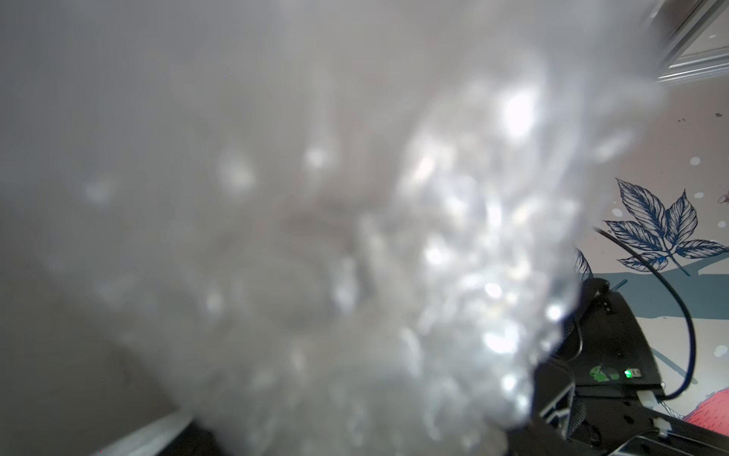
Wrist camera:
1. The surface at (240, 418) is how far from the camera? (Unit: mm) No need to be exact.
about 74 mm
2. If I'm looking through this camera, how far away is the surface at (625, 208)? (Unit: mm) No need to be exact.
about 537 mm
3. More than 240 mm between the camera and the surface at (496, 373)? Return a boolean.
false
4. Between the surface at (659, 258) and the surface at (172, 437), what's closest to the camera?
the surface at (172, 437)
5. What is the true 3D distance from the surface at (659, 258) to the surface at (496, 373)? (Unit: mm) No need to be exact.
about 697 mm
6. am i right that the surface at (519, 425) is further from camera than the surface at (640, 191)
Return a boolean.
false
